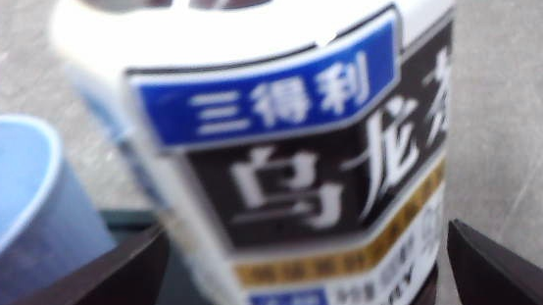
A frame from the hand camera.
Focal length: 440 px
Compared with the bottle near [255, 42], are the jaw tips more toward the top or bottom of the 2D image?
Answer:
Bottom
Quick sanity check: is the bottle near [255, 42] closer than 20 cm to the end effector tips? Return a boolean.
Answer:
True
